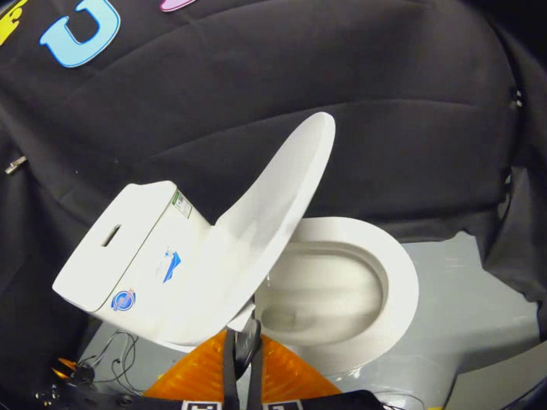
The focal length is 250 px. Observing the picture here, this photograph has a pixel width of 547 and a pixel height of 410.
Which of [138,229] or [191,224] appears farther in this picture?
[191,224]

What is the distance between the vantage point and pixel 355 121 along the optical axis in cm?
61.7

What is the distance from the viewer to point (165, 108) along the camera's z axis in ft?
2.072

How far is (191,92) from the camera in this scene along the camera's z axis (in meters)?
0.596

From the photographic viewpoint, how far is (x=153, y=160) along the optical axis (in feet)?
2.539

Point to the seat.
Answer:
[359, 285]

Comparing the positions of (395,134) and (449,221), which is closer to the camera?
(395,134)

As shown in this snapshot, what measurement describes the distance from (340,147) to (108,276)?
0.662 metres

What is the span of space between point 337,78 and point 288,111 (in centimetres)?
16.4

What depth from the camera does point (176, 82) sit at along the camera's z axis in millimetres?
573

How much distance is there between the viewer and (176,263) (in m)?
0.478

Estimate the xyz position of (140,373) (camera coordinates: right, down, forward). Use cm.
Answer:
(-53.9, 79.7, 71.2)

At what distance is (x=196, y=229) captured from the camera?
553 millimetres

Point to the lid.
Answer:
(259, 231)

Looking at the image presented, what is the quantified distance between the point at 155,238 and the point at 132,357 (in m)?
0.849

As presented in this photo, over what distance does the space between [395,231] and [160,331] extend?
2.674 ft

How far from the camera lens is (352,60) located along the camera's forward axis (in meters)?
0.503

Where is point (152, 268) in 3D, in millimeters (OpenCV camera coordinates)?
(-232, 136, 431)
